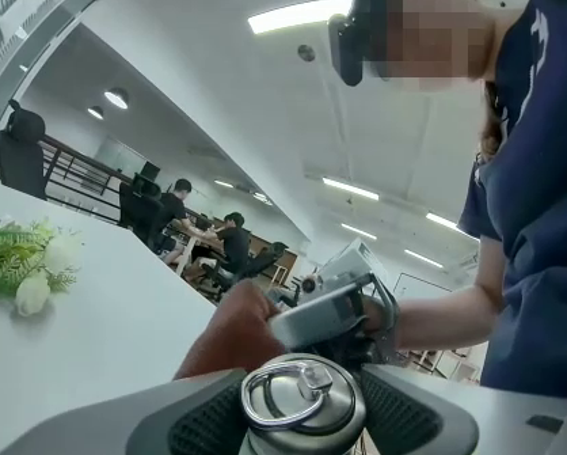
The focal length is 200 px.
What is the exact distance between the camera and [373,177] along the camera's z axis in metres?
4.55

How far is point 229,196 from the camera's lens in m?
6.20

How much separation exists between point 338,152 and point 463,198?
9.254 feet

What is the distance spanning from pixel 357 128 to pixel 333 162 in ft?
4.04

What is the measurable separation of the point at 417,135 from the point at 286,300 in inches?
135.65

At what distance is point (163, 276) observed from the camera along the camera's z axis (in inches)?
20.11

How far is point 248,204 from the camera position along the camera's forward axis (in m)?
6.13

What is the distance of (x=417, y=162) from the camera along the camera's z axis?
349.4cm

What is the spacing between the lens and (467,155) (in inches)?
104.90

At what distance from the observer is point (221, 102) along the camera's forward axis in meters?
3.12

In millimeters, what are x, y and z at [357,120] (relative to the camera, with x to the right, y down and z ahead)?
(1267, -1970, 3480)

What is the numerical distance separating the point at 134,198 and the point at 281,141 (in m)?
3.52

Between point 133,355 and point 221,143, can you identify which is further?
point 221,143

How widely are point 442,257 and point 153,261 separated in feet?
21.84

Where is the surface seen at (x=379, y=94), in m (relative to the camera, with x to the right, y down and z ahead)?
(1.386, -2.105, 2.809)

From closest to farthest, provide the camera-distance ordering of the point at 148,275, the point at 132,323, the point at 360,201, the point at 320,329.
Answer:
1. the point at 320,329
2. the point at 132,323
3. the point at 148,275
4. the point at 360,201

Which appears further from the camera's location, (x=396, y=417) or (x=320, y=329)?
(x=320, y=329)

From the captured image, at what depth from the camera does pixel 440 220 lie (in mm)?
3274

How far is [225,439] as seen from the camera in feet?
0.22

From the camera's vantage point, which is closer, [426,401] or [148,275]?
[426,401]

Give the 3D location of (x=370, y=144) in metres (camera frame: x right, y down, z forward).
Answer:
(1.659, -1.676, 3.809)

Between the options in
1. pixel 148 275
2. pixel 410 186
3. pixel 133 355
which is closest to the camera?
pixel 133 355

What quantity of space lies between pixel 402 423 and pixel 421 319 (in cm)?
21.0
